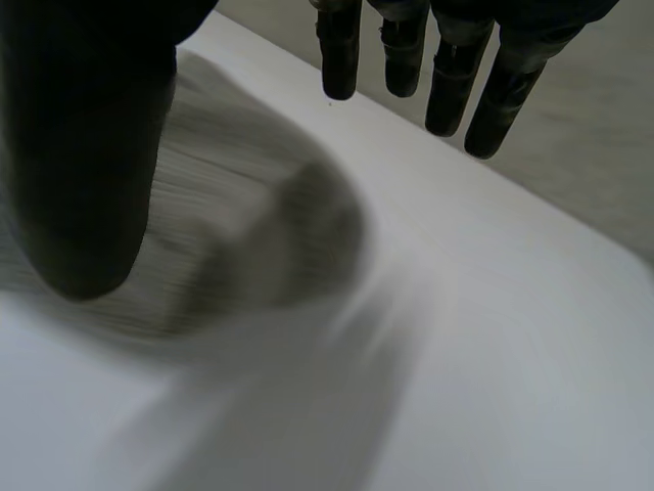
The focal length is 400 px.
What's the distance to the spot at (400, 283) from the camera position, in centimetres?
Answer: Somewhere near 30.5 centimetres.
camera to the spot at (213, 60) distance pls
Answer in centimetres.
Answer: Around 54.5 centimetres.
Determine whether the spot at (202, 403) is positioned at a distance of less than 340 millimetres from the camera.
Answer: Yep.
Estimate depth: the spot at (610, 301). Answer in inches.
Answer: Roughly 17.0 inches.
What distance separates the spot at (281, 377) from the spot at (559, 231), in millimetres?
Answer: About 481 millimetres.
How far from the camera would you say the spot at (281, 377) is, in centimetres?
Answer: It's 20.6 centimetres away.
